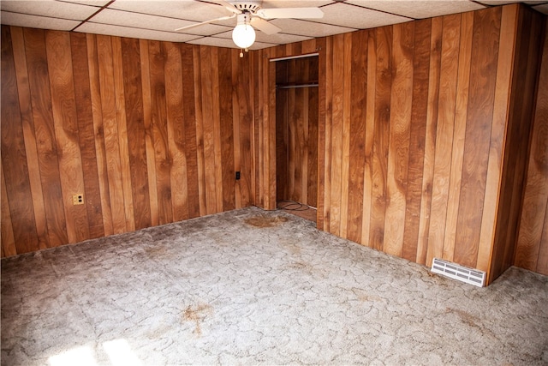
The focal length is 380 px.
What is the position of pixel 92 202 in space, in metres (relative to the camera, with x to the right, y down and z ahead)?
(-1.99, 0.22, 4.18)

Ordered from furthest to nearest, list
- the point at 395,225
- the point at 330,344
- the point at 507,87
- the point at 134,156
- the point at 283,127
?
the point at 283,127 > the point at 134,156 > the point at 395,225 > the point at 507,87 > the point at 330,344

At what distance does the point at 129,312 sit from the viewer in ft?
9.12

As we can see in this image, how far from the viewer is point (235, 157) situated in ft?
17.4

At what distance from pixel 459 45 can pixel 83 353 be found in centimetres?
350

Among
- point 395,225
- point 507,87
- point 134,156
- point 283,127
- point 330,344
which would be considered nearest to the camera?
point 330,344

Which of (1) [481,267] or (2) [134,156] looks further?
(2) [134,156]

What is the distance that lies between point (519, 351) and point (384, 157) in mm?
1933

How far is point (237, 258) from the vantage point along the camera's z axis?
12.2 feet

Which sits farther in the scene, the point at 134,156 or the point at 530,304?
the point at 134,156

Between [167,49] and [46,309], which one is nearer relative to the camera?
[46,309]

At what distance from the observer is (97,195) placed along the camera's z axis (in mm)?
4195

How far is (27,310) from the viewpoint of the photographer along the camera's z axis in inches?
110

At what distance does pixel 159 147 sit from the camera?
4566mm

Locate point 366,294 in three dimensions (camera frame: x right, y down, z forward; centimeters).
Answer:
(74, 88, 302)

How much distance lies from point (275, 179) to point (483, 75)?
2.96 metres

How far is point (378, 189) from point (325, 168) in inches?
28.1

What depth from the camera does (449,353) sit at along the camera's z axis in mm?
2314

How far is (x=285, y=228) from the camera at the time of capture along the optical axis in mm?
4586

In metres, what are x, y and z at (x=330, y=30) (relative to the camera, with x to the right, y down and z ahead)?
(0.56, -1.49, 3.71)

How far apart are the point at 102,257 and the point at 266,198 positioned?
2.29m

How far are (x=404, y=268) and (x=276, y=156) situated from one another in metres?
2.84

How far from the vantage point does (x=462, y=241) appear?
10.7 feet
